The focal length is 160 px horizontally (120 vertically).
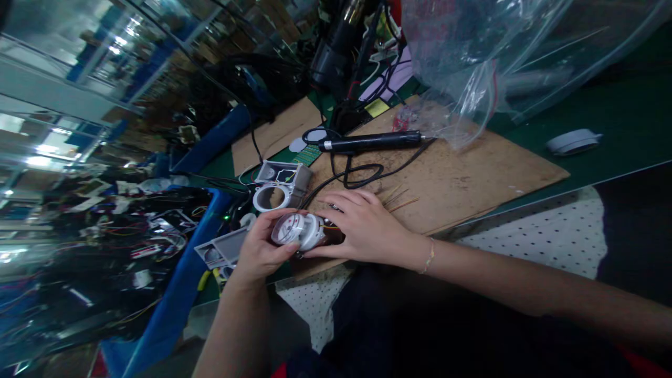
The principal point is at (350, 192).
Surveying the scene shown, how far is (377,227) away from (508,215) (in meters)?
0.28

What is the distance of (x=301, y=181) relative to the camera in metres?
0.35

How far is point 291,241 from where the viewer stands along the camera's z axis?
0.22 meters

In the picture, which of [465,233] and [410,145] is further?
[465,233]

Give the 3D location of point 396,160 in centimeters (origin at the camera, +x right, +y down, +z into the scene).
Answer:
(8.5, -7.8, 30.2)

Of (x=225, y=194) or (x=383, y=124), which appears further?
(x=225, y=194)

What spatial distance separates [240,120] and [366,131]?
53.8 cm

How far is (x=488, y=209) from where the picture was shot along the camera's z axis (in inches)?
8.74

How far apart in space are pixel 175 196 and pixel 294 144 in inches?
16.26

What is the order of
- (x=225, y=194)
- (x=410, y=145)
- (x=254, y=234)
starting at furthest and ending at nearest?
(x=225, y=194) > (x=410, y=145) > (x=254, y=234)

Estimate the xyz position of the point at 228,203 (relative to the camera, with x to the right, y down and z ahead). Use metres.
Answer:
(-0.374, 0.043, 0.497)

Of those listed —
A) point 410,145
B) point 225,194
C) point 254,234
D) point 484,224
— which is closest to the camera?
point 254,234

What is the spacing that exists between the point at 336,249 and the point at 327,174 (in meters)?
0.21

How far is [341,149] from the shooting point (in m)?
0.34

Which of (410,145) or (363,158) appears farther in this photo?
(363,158)

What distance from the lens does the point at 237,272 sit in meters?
0.24

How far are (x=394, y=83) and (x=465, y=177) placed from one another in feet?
1.16

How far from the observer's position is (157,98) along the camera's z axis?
411.6cm

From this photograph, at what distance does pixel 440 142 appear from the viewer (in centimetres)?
27.7

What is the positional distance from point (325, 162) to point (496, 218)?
1.269 feet

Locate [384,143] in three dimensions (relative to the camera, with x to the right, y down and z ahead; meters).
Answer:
(0.061, -0.117, 0.294)

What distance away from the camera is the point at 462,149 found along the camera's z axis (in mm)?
252

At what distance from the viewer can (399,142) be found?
0.933 ft
